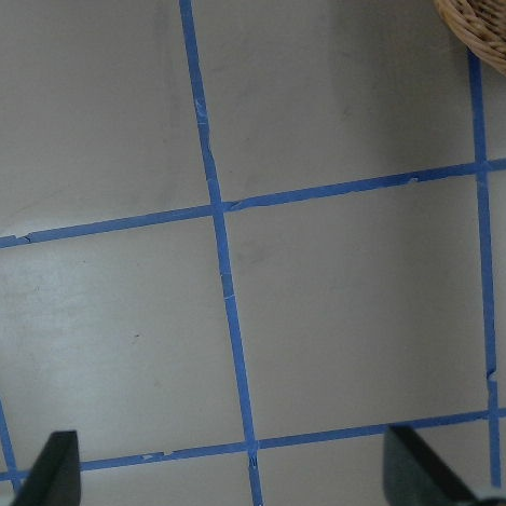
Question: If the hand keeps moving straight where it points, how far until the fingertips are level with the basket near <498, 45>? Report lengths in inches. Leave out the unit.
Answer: 8.3

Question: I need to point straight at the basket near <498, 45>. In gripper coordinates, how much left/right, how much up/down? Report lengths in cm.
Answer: right 20.7, up 19.2

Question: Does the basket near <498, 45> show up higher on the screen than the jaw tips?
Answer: yes

